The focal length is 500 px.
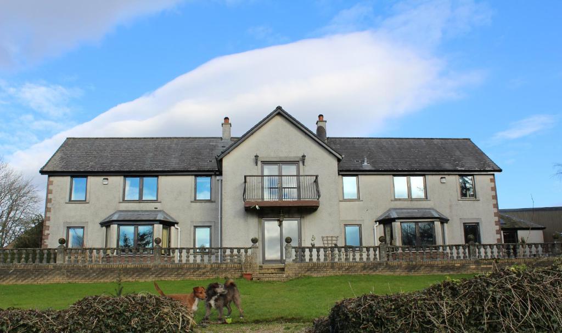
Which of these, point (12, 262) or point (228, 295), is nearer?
point (228, 295)

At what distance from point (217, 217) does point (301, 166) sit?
18.0 ft

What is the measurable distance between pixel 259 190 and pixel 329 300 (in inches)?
444

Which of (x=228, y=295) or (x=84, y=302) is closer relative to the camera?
(x=84, y=302)

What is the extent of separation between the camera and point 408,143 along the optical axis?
3111 centimetres

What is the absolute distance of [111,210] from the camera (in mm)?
26922

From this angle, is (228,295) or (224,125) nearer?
(228,295)

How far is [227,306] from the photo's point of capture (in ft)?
40.1

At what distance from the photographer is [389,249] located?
22.5 meters

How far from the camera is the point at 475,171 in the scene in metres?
28.4

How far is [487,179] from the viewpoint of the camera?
28500 mm

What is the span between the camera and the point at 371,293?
7.54 m

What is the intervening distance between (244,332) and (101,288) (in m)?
10.4

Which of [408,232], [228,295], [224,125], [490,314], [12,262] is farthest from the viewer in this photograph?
[224,125]

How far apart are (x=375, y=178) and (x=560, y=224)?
27.0 metres

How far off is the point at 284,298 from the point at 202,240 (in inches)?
491

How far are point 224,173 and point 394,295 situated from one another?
19136 mm

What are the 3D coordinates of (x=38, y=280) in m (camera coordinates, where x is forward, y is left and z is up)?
(21.08, 10.29, -4.85)

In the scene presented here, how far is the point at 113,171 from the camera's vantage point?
89.2ft

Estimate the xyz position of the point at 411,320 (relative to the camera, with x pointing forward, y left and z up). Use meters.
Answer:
(6.84, -1.80, -2.12)

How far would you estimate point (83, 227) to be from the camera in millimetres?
26688

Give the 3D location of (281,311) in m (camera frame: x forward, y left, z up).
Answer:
(12.95, -0.02, -3.79)

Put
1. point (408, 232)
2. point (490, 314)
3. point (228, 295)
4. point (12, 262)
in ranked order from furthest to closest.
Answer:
point (408, 232)
point (12, 262)
point (228, 295)
point (490, 314)
